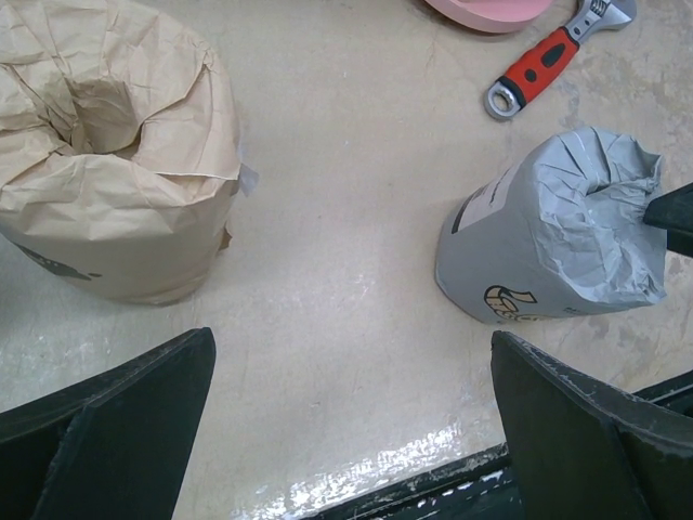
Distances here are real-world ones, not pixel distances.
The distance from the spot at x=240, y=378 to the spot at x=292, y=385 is 3 cm.
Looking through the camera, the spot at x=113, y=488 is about 9 cm away.
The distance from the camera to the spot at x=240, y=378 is 29 cm.
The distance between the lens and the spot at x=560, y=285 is 25 cm.
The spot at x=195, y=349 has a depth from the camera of 13 cm.
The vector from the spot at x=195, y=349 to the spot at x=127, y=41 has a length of 13 cm.
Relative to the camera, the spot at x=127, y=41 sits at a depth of 19 cm.
